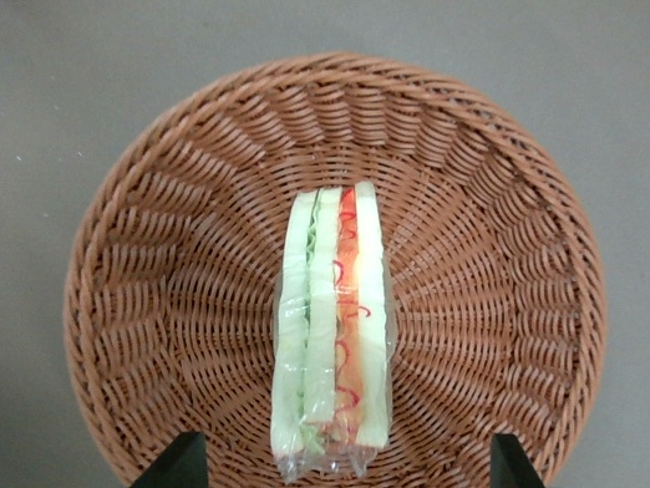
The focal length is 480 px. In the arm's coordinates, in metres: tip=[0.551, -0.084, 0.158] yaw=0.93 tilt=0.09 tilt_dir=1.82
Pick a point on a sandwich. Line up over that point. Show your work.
Sandwich: pixel (331, 337)
Going straight down, the gripper lands at: (353, 409)
Offset right in the picture ~ -0.009 m
Offset up in the picture ~ 0.027 m
Picture right, in the arm's axes = (cos(yaw), sin(yaw)) = (cos(0.93), sin(0.93)) = (0.598, 0.802)
Picture up, in the arm's axes = (-sin(yaw), cos(yaw)) = (-0.802, 0.598)
Move = offset right * picture right + offset up * picture up = -0.009 * (0.598, 0.802) + 0.027 * (-0.802, 0.598) = (-0.027, 0.009) m
New position = tip + move = (0.551, -0.084) + (-0.027, 0.009) = (0.524, -0.075) m
Length of the move = sqrt((-0.027)**2 + 0.009**2) = 0.028 m
Lined up before the move (within 0.02 m)? 0.028 >= 0.02, so no
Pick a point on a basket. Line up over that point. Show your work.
Basket: pixel (148, 293)
Going straight down, the gripper lands at: (353, 409)
Offset right in the picture ~ -0.122 m
Offset up in the picture ~ 0.039 m
Picture right, in the arm's axes = (cos(yaw), sin(yaw)) = (cos(0.93), sin(0.93)) = (0.598, 0.802)
Picture up, in the arm's axes = (-sin(yaw), cos(yaw)) = (-0.802, 0.598)
Move = offset right * picture right + offset up * picture up = -0.122 * (0.598, 0.802) + 0.039 * (-0.802, 0.598) = (-0.104, -0.075) m
New position = tip + move = (0.551, -0.084) + (-0.104, -0.075) = (0.447, -0.159) m
Length of the move = sqrt((-0.104)**2 + (-0.075)**2) = 0.128 m
Lined up before the move (within 0.02 m)? 0.128 >= 0.02, so no
